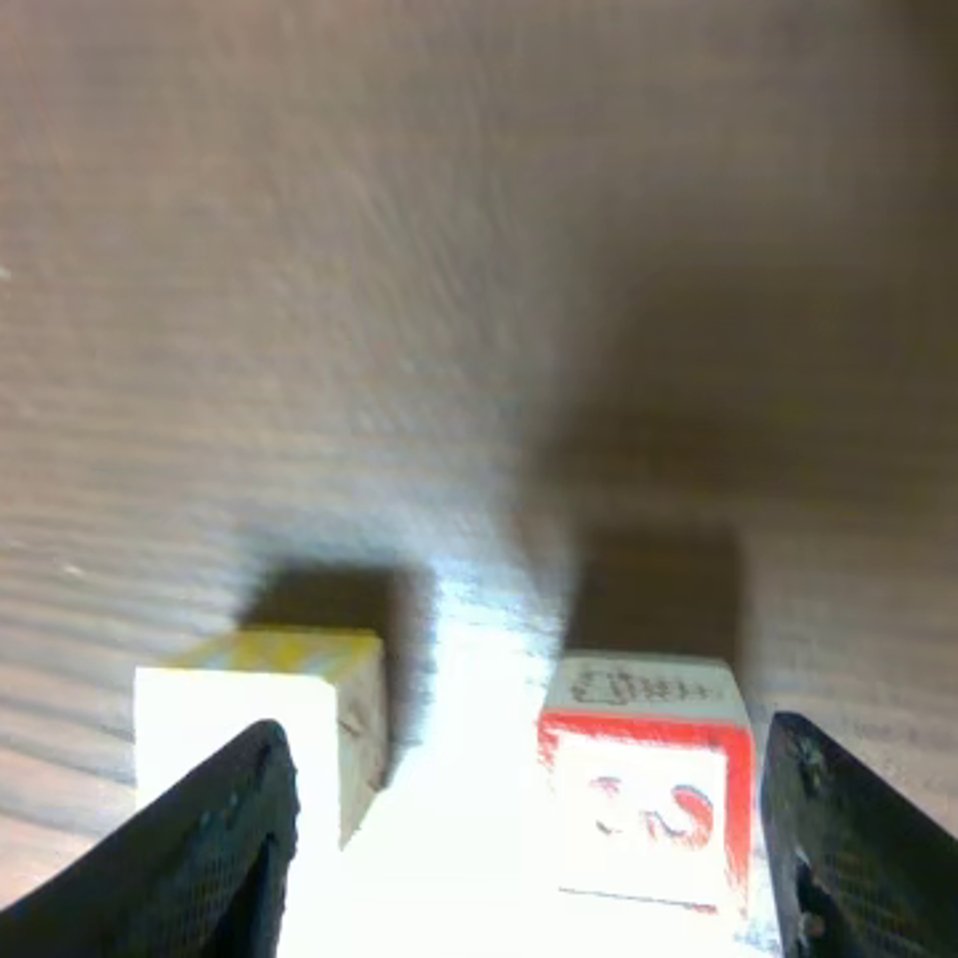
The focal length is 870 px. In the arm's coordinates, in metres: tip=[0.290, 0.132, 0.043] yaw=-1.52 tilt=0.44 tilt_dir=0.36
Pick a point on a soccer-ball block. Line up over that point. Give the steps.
Soccer-ball block: pixel (642, 719)
Spot straight below the gripper: (538, 724)
Offset right in the image ~ 0.015 m
Offset up in the image ~ 0.001 m
Image right, in the arm's axes = (cos(yaw), sin(yaw)) = (cos(-1.52), sin(-1.52)) = (0.051, -0.999)
Image up, in the arm's axes = (-sin(yaw), cos(yaw)) = (0.999, 0.051)
Move = offset right * image right + offset up * image up = 0.015 * (0.051, -0.999) + 0.001 * (0.999, 0.051) = (0.002, -0.015) m
Goal = tip + move = (0.290, 0.132) + (0.002, -0.015) = (0.292, 0.117) m
Length of the move = sqrt(0.002**2 + (-0.015)**2) = 0.015 m
Lined up before the move (within 0.02 m)? 0.015 < 0.02, so yes
